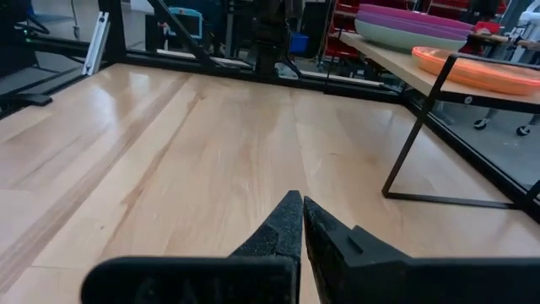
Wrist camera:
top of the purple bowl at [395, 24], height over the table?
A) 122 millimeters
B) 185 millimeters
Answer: B) 185 millimeters
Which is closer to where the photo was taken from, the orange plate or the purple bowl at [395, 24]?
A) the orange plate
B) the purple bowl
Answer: A) the orange plate
